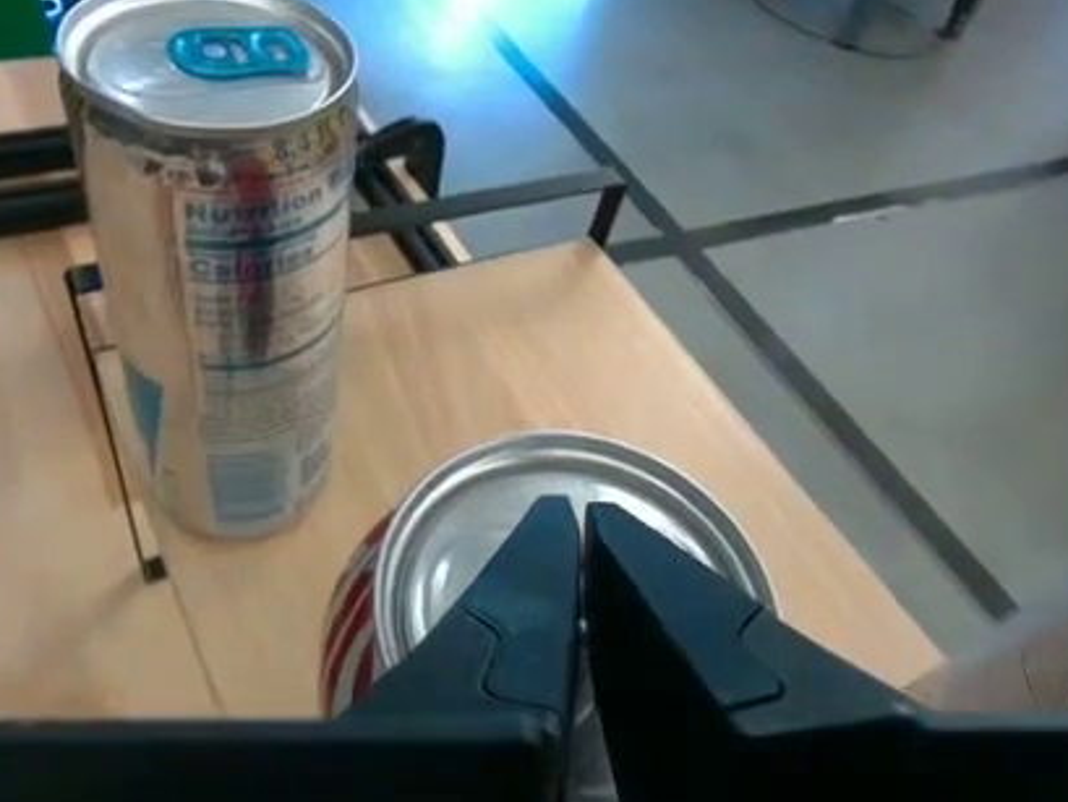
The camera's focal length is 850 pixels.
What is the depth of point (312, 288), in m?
0.179
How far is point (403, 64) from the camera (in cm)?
232.2
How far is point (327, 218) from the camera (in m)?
0.169
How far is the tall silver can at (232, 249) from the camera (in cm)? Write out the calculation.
Real span: about 5.1 cm
Opposite edges: (103, 278), (351, 224)
Apparent span = sqrt((351 - 103)^2 + (278 - 224)^2) = 254 px
Distance from the camera = focal length * real span / apparent span = 850 * 5.1 / 254 = 17.1 cm
